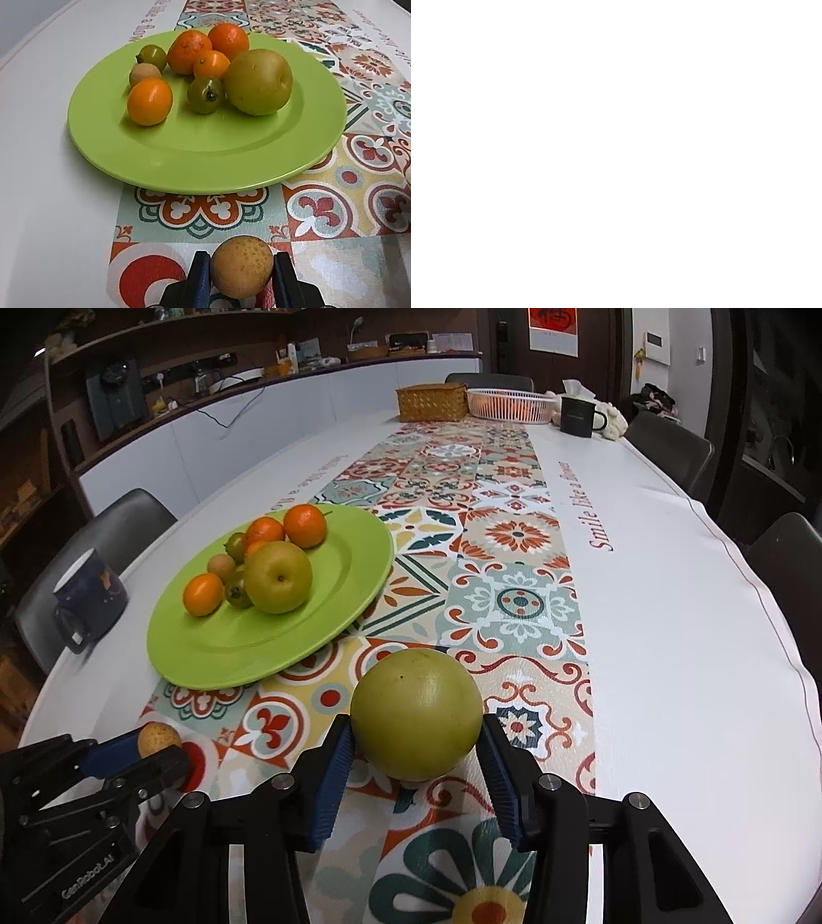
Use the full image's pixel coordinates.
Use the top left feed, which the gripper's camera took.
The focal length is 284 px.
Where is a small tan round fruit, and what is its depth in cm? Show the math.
Location: (241, 267)
Edge pixels: (233, 298), (249, 234)
Apparent span = √((249 - 233)² + (298 - 234)²) = 66 px
Real span ≈ 2.7 cm
Depth = focal length × real span / apparent span = 284 × 2.7 / 66 = 11.6 cm
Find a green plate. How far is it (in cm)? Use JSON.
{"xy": [199, 156], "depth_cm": 17.2}
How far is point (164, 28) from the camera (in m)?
0.325
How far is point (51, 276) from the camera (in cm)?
12.9
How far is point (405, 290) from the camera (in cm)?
13.9
